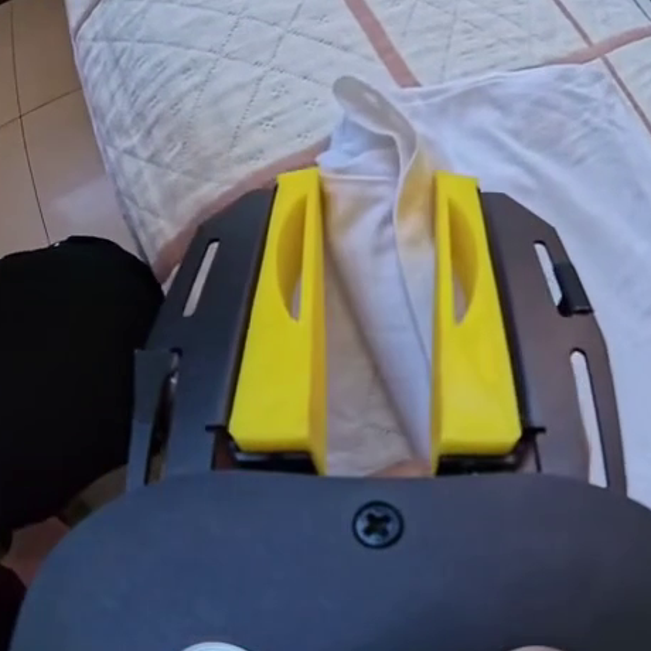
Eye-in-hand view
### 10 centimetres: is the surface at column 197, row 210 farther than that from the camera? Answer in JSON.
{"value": true}

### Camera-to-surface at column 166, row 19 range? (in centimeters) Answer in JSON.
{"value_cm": 17.7}

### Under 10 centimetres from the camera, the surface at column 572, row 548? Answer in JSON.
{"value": true}

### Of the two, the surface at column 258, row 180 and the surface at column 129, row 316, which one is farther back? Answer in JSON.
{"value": "surface at column 129, row 316"}

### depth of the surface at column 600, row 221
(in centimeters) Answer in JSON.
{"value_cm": 19.6}

